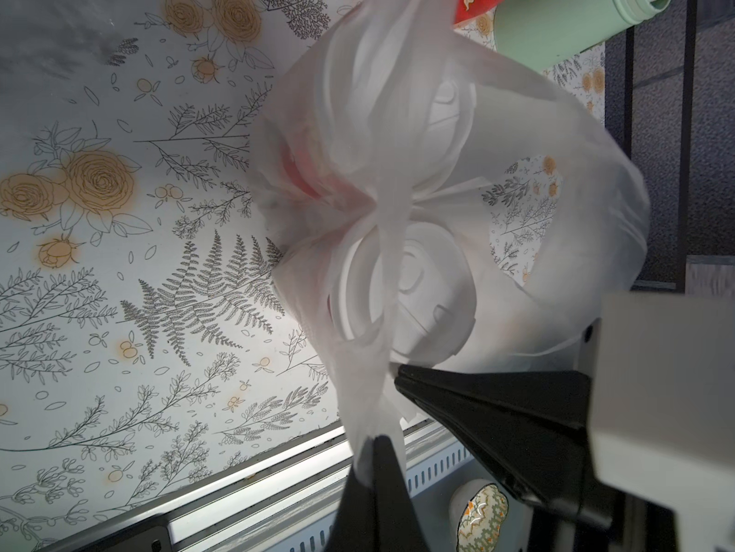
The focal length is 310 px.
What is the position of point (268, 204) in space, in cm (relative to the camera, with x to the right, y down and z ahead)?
(-9.1, -6.1, 28.4)

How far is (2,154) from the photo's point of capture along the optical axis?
20.8 cm

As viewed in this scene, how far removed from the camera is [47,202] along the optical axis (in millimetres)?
220

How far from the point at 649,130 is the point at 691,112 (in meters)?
0.057

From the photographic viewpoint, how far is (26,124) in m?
0.212

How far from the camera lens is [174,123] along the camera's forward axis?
0.830ft

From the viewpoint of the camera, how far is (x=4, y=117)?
0.207 m

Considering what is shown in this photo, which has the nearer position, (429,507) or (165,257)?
(165,257)

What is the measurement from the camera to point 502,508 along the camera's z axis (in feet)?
1.501

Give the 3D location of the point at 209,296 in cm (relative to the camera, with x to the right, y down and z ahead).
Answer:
(-13.9, 1.7, 27.5)

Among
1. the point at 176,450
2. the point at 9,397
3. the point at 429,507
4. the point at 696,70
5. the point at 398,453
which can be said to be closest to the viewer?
the point at 398,453

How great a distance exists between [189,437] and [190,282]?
129 millimetres

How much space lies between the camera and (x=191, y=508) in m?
0.280

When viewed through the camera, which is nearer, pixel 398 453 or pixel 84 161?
pixel 398 453

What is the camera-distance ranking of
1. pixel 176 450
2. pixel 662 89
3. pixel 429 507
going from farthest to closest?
pixel 662 89 > pixel 429 507 > pixel 176 450

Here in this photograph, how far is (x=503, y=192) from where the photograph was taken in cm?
45.0

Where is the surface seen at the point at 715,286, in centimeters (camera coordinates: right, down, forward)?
(60.0, 1.7, 52.9)

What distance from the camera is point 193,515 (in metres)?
0.281

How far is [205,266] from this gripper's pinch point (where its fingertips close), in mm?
234

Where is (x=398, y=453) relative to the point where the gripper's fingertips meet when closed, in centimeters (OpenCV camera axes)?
(1.2, 1.9, 3.3)

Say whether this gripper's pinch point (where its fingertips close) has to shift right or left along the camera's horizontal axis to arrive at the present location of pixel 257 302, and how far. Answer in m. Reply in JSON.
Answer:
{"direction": "left", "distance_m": 0.104}

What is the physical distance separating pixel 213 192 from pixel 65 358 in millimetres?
159

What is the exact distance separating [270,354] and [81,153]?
0.683ft

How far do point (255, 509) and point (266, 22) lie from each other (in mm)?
433

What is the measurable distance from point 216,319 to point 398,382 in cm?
19.9

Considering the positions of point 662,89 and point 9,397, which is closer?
point 9,397

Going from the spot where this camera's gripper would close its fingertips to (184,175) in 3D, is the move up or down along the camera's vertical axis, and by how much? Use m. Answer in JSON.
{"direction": "up", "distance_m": 0.128}
